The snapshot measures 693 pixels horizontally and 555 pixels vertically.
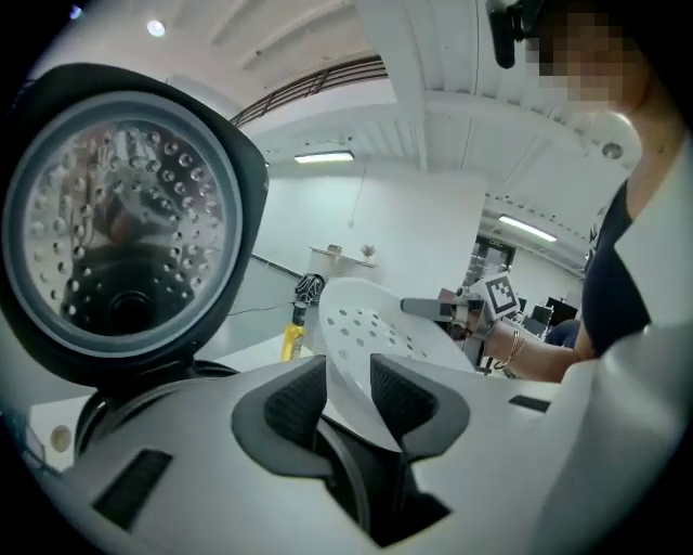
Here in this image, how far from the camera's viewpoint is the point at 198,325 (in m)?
0.154

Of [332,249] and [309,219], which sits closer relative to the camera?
[332,249]

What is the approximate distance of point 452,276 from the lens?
6.824 ft

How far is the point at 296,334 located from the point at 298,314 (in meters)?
0.056

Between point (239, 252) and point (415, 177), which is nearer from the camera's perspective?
point (239, 252)

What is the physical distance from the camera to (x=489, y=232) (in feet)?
8.459

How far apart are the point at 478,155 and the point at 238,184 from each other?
110.37 inches

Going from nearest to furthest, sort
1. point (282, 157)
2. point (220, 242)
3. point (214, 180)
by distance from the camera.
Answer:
point (214, 180)
point (220, 242)
point (282, 157)

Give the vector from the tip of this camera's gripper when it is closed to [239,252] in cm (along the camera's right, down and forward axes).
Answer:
(-13.8, -8.3, 6.7)

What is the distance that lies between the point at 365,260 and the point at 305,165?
8.177 feet

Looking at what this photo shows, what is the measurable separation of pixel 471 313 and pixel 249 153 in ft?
1.139

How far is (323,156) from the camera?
2258 millimetres

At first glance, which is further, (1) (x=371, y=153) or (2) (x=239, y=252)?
(1) (x=371, y=153)

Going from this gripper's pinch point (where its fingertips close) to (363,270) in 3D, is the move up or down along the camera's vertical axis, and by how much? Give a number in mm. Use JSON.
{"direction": "up", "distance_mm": 135}

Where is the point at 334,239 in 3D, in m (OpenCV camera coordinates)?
(-0.225, -0.655, 2.821)

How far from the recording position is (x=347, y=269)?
239.8 centimetres

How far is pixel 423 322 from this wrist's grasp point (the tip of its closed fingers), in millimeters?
164

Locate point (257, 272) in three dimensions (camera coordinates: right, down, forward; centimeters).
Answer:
(-162.3, -6.7, 275.0)

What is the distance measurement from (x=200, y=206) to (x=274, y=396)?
174 mm

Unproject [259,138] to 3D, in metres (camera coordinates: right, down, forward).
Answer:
(-1.515, -2.396, 2.134)

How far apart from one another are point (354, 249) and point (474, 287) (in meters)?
2.481

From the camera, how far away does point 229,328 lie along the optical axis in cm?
118.1

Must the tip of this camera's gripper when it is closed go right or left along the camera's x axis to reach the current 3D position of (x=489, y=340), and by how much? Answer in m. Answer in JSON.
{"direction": "right", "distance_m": 0.204}

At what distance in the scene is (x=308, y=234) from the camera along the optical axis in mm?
3042

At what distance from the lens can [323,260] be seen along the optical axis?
7.979 feet

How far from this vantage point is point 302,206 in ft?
10.087

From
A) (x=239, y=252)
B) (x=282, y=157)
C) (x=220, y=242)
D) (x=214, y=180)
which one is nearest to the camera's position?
(x=214, y=180)
